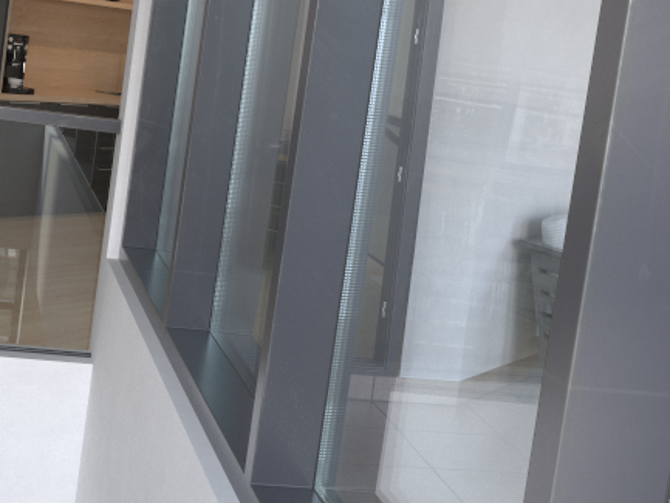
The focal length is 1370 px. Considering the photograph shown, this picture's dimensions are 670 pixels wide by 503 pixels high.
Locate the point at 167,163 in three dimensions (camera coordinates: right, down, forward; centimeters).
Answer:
(-60, -32, 492)

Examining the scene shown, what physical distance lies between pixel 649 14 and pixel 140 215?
378 cm

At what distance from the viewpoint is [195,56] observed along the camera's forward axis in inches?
180

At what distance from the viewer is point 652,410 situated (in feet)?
4.50

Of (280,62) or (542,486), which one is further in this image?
(280,62)

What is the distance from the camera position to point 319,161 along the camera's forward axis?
252cm

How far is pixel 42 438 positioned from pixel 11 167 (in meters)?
1.00

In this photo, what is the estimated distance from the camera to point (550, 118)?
5.74ft

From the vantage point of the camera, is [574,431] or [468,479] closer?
[574,431]

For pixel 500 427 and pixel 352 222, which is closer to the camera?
pixel 500 427

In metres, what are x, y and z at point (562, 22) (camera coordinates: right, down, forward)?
(0.29, -0.29, 1.74)

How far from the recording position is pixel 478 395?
190 centimetres

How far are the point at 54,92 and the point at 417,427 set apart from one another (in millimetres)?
8096

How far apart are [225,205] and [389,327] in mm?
1532

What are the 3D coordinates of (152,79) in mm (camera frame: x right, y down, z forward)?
(-654, -615, 4863)

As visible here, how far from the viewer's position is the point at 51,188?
16.4 feet

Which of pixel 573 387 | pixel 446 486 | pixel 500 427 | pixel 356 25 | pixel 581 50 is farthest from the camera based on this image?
pixel 356 25

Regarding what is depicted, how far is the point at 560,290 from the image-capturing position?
4.53 feet

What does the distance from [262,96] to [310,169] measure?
3.21 ft

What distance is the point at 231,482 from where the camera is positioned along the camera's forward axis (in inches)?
109

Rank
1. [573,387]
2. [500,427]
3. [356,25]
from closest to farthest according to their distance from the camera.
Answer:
[573,387], [500,427], [356,25]

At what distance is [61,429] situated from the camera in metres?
5.08

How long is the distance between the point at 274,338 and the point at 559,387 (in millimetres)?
1242
